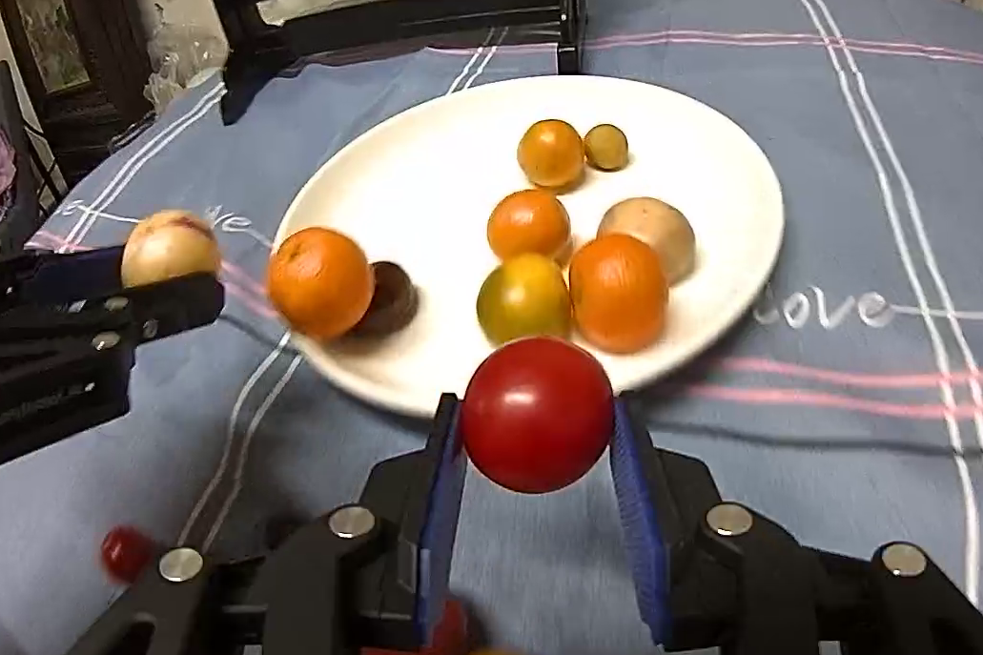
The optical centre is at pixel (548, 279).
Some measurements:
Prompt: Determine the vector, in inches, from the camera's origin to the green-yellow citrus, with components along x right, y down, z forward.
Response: (-0.3, 0.5, 9.0)

